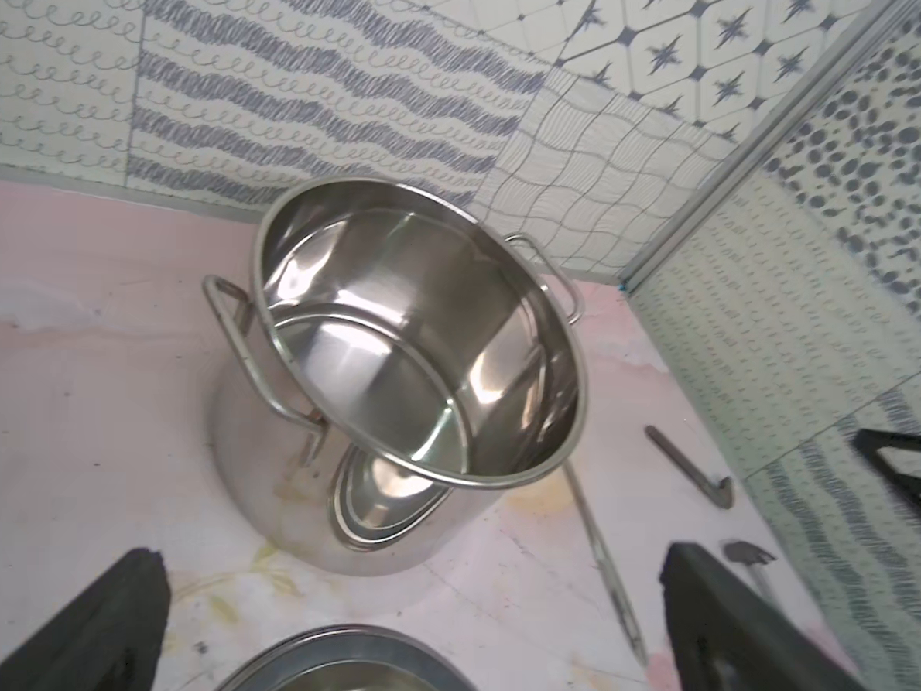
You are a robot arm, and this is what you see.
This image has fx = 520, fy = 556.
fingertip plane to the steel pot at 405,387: 36.9 centimeters
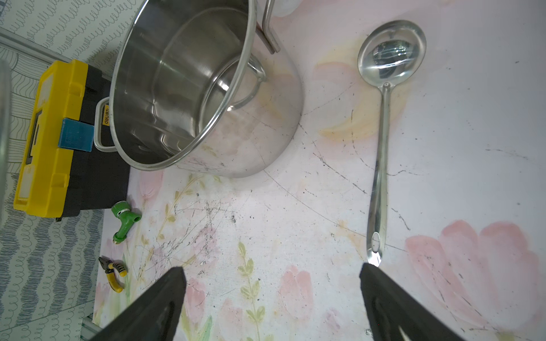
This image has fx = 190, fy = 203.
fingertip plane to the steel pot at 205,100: 38.8 centimeters
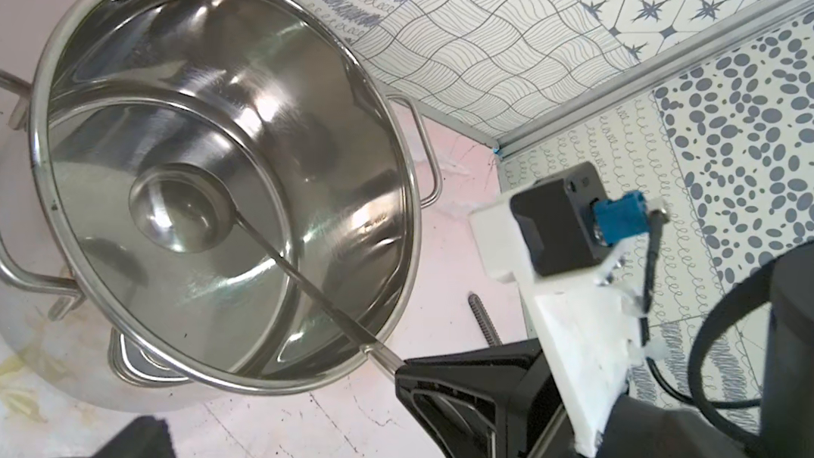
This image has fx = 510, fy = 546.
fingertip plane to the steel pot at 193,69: 35.8 centimeters
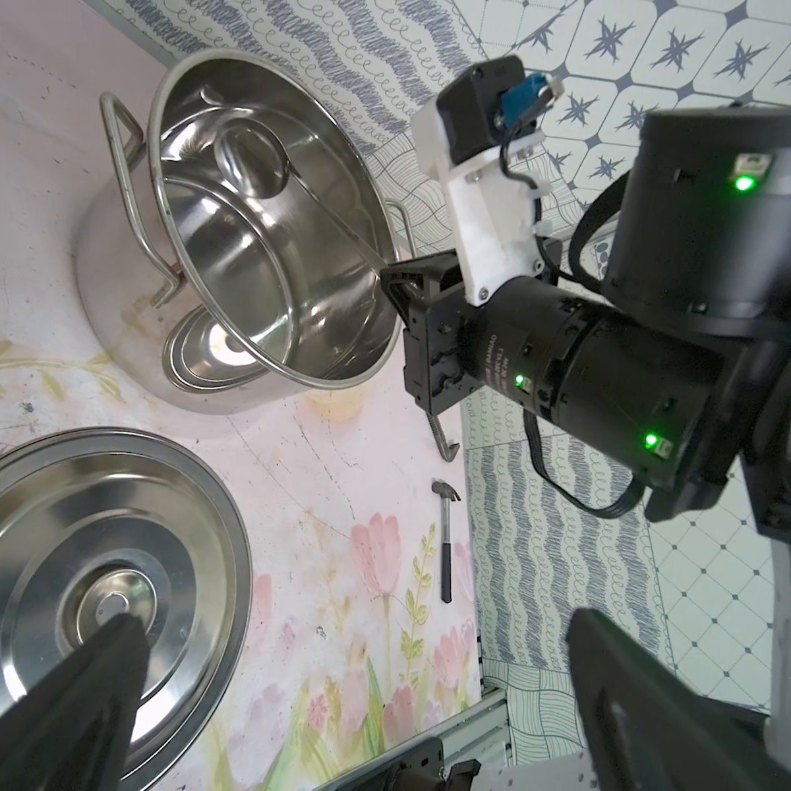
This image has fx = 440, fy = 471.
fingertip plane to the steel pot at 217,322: 20.6 centimeters
